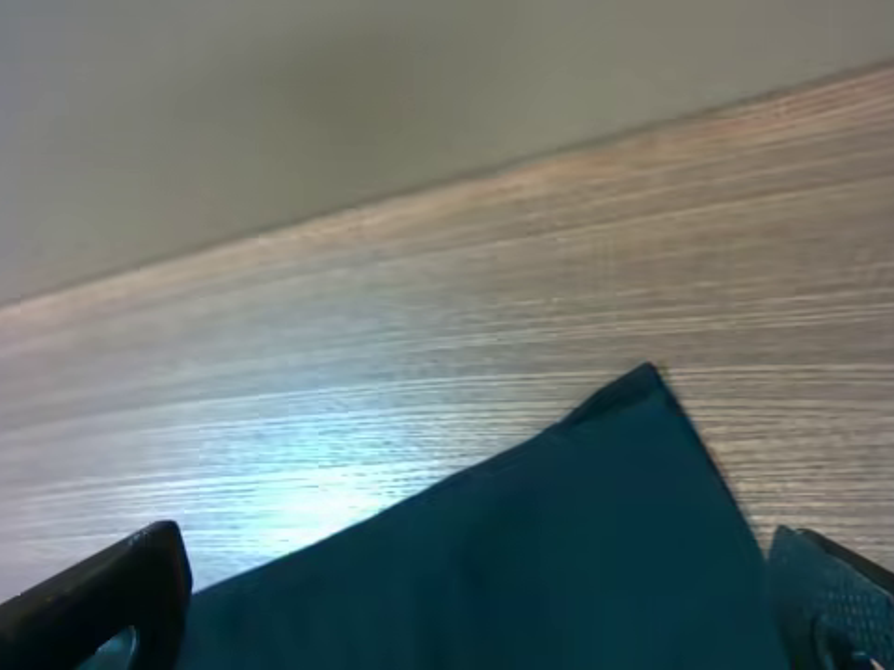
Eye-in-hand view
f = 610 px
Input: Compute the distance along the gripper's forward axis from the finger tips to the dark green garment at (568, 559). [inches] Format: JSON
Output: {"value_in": 4.1}
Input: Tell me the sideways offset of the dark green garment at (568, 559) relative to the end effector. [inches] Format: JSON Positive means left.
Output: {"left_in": -1.2}
